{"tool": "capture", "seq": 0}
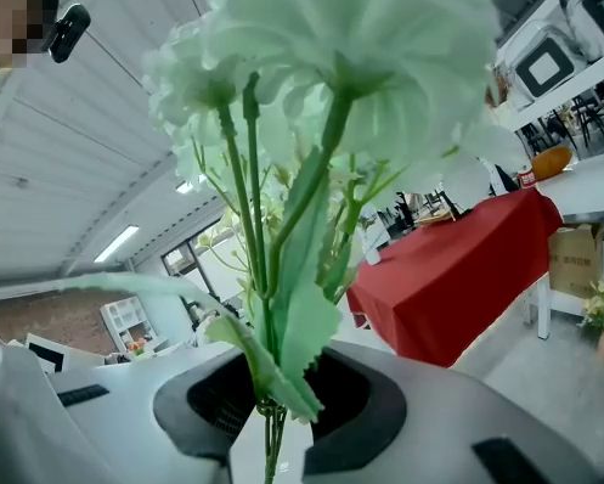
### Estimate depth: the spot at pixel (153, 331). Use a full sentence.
Along the camera's viewing axis, the spot at pixel (153, 331) is 347 centimetres out.

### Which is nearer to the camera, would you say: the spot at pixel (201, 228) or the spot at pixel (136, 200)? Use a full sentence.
From the camera's viewpoint, the closer of the spot at pixel (201, 228) and the spot at pixel (136, 200) is the spot at pixel (136, 200).

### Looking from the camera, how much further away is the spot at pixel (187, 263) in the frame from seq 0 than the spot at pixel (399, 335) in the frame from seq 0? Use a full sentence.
The depth of the spot at pixel (187, 263) in the frame from seq 0 exceeds that of the spot at pixel (399, 335) in the frame from seq 0 by 339 centimetres.

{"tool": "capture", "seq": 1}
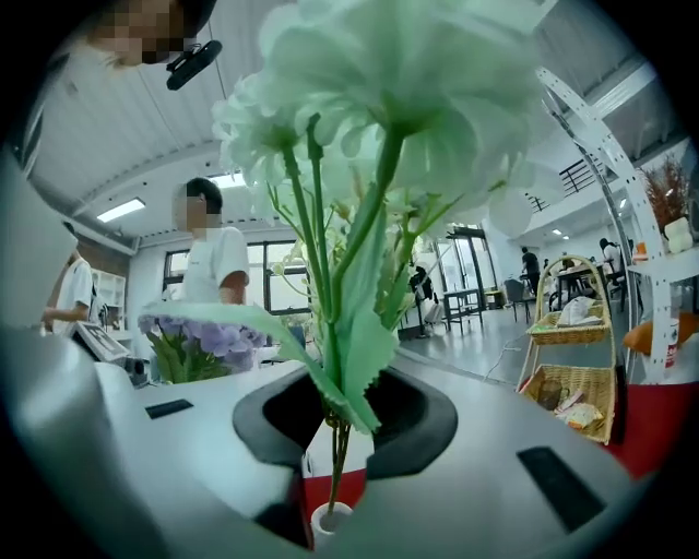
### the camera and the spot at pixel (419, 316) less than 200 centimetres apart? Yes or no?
no

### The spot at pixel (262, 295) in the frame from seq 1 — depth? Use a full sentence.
The spot at pixel (262, 295) in the frame from seq 1 has a depth from the camera of 312 centimetres.

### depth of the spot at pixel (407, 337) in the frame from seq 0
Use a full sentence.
The spot at pixel (407, 337) in the frame from seq 0 is at a depth of 41 centimetres.

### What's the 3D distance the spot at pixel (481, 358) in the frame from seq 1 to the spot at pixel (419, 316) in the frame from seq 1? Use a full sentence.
In the real scene, the spot at pixel (481, 358) in the frame from seq 1 and the spot at pixel (419, 316) in the frame from seq 1 are separated by 172 centimetres, point to point.

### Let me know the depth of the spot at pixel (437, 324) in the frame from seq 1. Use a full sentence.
Seen from the camera, the spot at pixel (437, 324) in the frame from seq 1 lies at a depth of 325 centimetres.

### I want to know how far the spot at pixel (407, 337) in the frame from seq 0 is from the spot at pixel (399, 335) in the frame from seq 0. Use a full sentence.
Taking depth into account, the spot at pixel (407, 337) in the frame from seq 0 and the spot at pixel (399, 335) in the frame from seq 0 are 2 centimetres apart.

